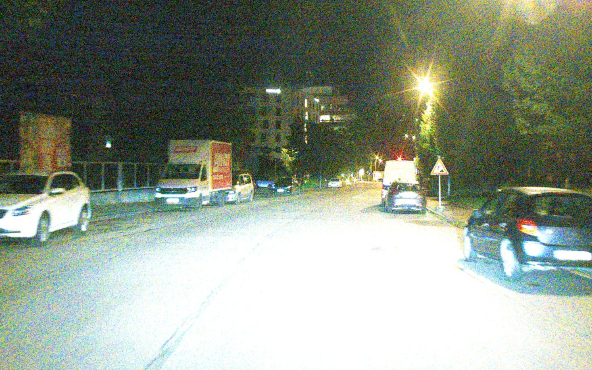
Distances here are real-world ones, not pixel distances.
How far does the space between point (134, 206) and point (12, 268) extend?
18.7 metres

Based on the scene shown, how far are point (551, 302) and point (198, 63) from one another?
3292 cm

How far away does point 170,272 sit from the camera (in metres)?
11.1

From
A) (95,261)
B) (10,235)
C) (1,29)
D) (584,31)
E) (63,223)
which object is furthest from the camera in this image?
(584,31)

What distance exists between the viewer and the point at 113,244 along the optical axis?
50.0ft

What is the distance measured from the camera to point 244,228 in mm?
19881

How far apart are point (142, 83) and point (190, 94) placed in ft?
11.0

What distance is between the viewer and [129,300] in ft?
27.4

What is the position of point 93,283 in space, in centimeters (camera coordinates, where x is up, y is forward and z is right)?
(-140, 981, -303)

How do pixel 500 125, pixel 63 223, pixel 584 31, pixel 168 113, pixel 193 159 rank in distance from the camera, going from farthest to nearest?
pixel 168 113, pixel 500 125, pixel 193 159, pixel 584 31, pixel 63 223

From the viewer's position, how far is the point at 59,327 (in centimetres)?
683

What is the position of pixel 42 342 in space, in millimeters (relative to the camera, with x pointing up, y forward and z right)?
(-1426, 6251, -2410)

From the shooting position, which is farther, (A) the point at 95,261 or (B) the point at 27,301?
(A) the point at 95,261

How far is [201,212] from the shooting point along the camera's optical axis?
1120 inches

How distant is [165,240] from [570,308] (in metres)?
10.7

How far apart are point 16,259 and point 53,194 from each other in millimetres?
3256

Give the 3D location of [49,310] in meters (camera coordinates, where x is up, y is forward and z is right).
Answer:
(-1.41, 7.74, -2.90)

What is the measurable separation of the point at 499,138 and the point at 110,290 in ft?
106

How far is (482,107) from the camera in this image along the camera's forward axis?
3714cm

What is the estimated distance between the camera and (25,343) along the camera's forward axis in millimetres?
6206

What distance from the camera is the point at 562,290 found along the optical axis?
9.55 meters

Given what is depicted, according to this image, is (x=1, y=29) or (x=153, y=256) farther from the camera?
(x=1, y=29)

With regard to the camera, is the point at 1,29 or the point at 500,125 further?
the point at 500,125
